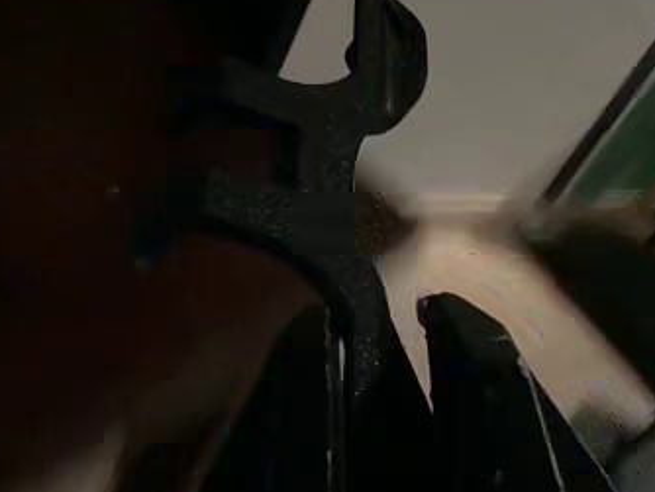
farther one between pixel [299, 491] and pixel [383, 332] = pixel [383, 332]
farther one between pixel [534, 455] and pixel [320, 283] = pixel [320, 283]
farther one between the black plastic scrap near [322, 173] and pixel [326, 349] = the black plastic scrap near [322, 173]
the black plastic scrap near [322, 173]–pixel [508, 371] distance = 48 mm
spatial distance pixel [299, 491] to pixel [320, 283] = 42 mm
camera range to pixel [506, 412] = 81 mm
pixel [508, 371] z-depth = 87 mm
